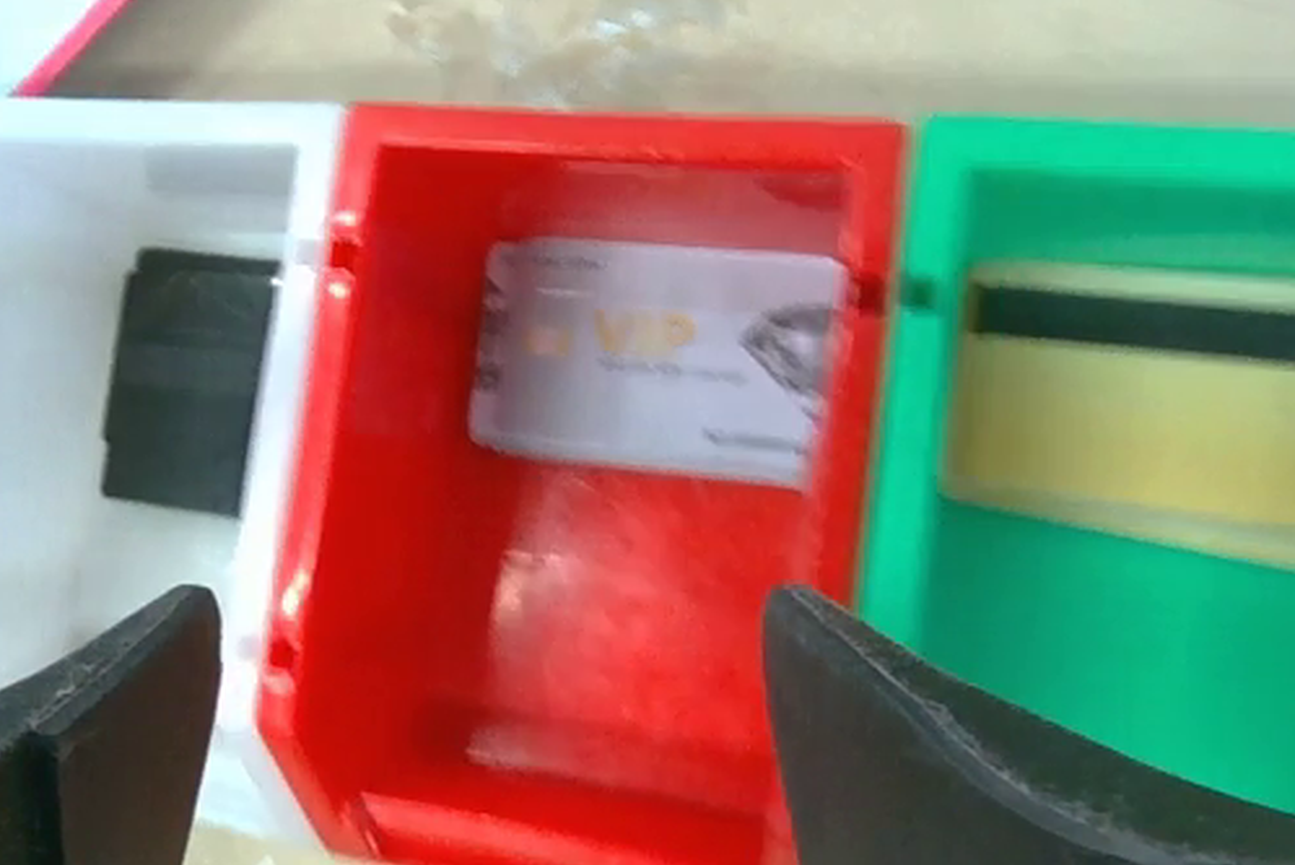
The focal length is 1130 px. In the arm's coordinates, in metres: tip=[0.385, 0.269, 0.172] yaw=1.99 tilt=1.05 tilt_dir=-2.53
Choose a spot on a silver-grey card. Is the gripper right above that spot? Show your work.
Silver-grey card: at (657, 351)
Spot straight below the gripper: (680, 623)
Offset right in the picture ≈ -0.003 m
Offset up in the picture ≈ 0.071 m
Picture right, in the arm's axes = (cos(yaw), sin(yaw)) = (cos(1.99), sin(1.99)) = (-0.407, 0.913)
Picture up, in the arm's axes = (-sin(yaw), cos(yaw)) = (-0.913, -0.407)
Move = offset right · picture right + offset up · picture up = -0.003 · (-0.407, 0.913) + 0.071 · (-0.913, -0.407) = (-0.064, -0.032) m
Goal = tip + move = (0.385, 0.269) + (-0.064, -0.032) = (0.321, 0.237) m
Length of the move = √((-0.064)² + (-0.032)²) = 0.072 m
Lined up (within 0.02 m)? 0.072 ≥ 0.02, so no
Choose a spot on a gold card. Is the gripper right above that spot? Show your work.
Gold card: at (1189, 411)
Spot straight below the gripper: (680, 623)
Offset right in the picture ≈ 0.121 m
Offset up in the picture ≈ 0.049 m
Picture right, in the arm's axes = (cos(yaw), sin(yaw)) = (cos(1.99), sin(1.99)) = (-0.407, 0.913)
Picture up, in the arm's axes = (-sin(yaw), cos(yaw)) = (-0.913, -0.407)
Move = offset right · picture right + offset up · picture up = 0.121 · (-0.407, 0.913) + 0.049 · (-0.913, -0.407) = (-0.094, 0.091) m
Goal = tip + move = (0.385, 0.269) + (-0.094, 0.091) = (0.291, 0.360) m
Length of the move = √((-0.094)² + 0.091²) = 0.131 m
Lined up (within 0.02 m)? 0.131 ≥ 0.02, so no
